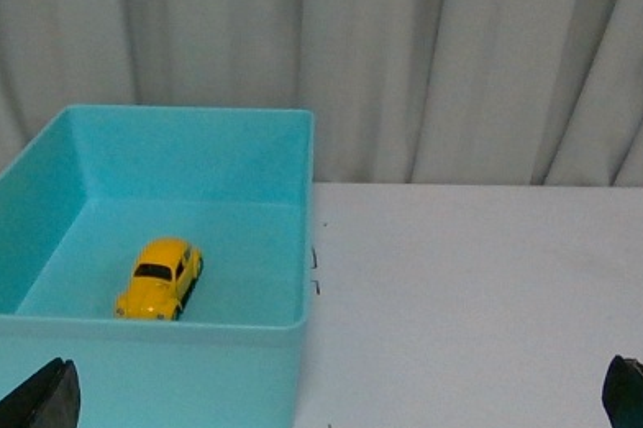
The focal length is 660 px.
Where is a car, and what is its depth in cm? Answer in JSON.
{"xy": [169, 264], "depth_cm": 48.3}
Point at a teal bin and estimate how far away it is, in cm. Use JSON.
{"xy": [17, 289], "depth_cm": 50.3}
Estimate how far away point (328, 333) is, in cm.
49.5
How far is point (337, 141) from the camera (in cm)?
64.6
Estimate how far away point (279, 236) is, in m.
0.601
